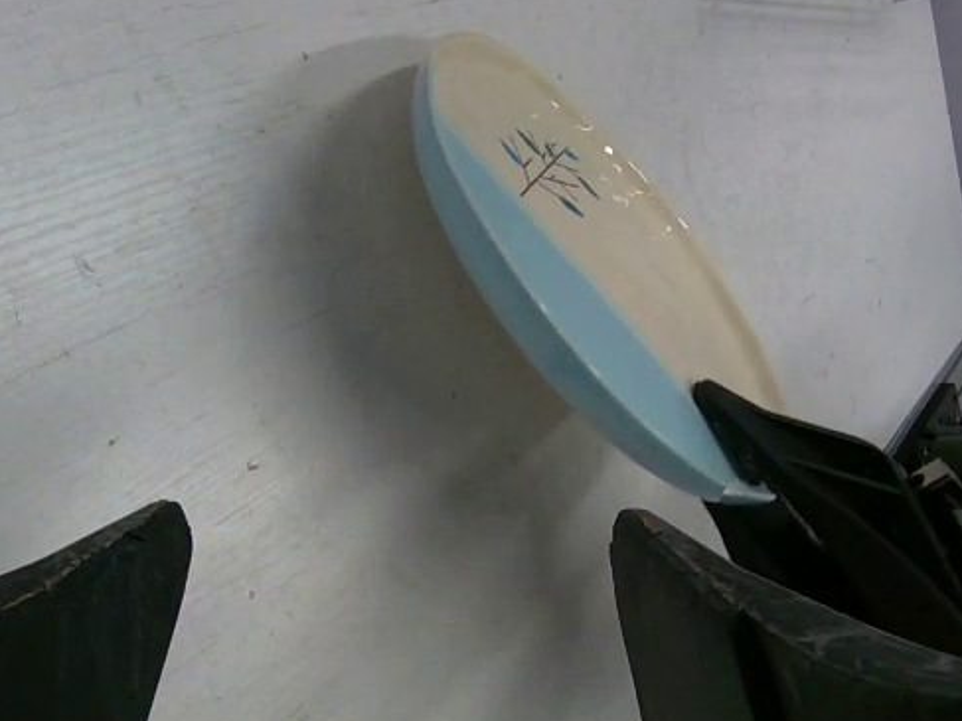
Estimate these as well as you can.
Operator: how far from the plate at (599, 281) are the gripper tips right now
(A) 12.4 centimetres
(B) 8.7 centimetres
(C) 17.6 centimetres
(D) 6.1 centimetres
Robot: C
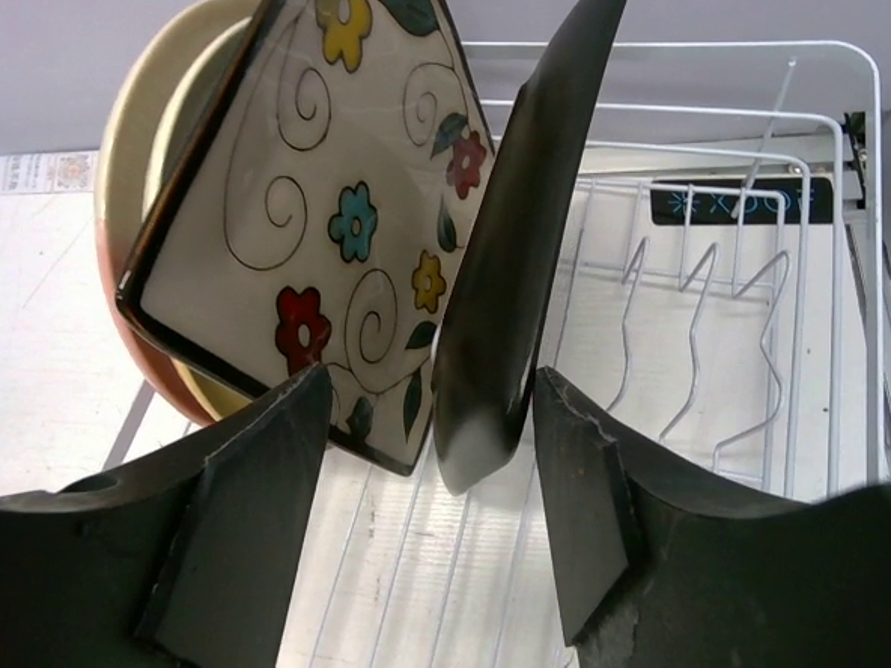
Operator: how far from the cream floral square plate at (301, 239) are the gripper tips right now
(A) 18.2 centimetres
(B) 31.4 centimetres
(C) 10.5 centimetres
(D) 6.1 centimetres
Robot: C
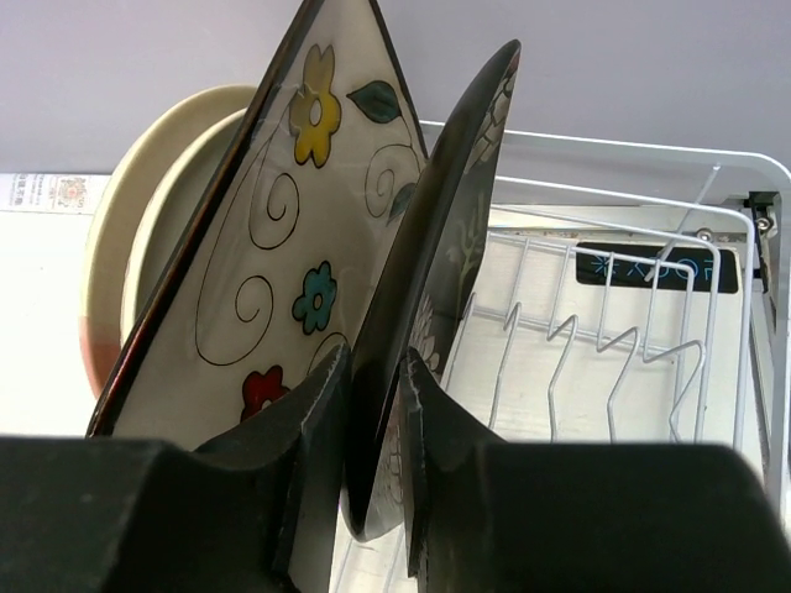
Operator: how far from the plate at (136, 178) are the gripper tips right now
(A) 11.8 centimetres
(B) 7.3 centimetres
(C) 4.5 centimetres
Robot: A
